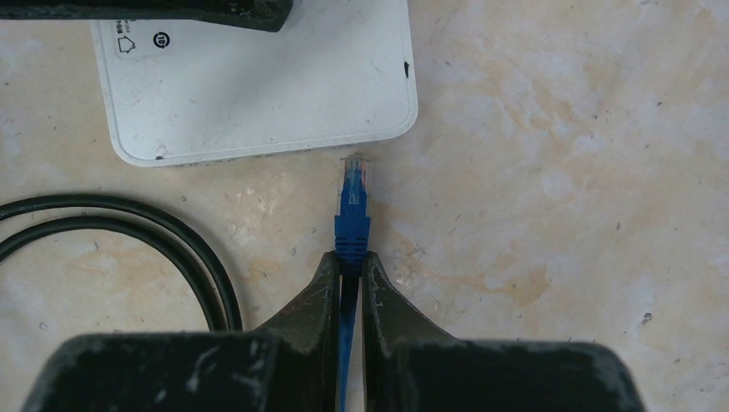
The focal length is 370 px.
Compute the depth of the spot at <97, 177> in camera coordinates. I need it in mm. A rough figure will do.
Roughly 143mm from the viewpoint.
Q: distance between the spot at <669, 274> and the spot at <242, 209> in mm? A rough figure will do.
Looks like 186mm.
Is the spot at <105, 199> in excess of 300mm from the lens? (yes/no)
no
